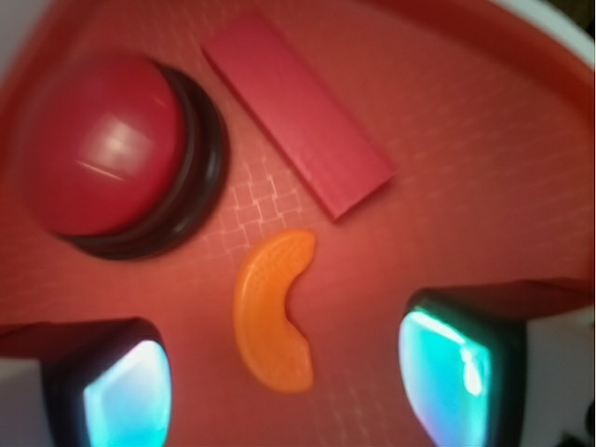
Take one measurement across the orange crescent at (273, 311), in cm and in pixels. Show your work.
Physical size ≈ 5.8 cm
Endpoints: (272, 388), (275, 234)
Size in the image = sqrt((275 - 272)^2 + (388 - 234)^2) = 154 px
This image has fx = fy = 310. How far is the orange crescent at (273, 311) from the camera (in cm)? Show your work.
Depth = focal length * physical size / size in the image = 310 * 5.8 / 154 = 11.7 cm
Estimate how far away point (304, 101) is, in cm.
11.7
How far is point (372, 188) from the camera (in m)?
0.11
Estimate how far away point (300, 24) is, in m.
0.13
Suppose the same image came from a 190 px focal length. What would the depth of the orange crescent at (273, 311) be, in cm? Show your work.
Depth = focal length * physical size / size in the image = 190 * 5.8 / 154 = 7.2 cm
